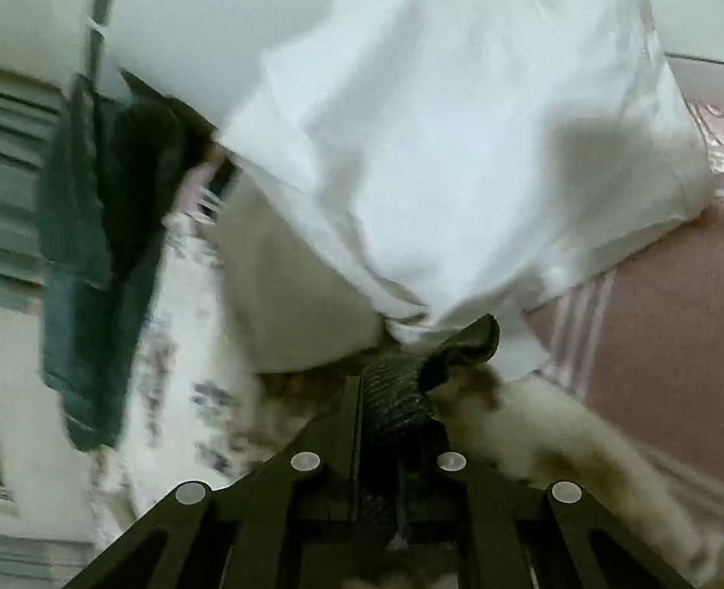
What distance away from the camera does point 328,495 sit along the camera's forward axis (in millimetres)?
69

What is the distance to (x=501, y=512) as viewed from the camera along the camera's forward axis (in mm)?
58

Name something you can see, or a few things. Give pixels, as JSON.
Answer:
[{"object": "white pillow", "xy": [471, 152]}]

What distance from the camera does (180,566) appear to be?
0.044 metres

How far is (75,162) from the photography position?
0.319m

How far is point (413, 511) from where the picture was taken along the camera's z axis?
67mm

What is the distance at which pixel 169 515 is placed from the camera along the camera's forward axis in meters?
0.056

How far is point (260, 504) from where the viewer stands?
0.200ft
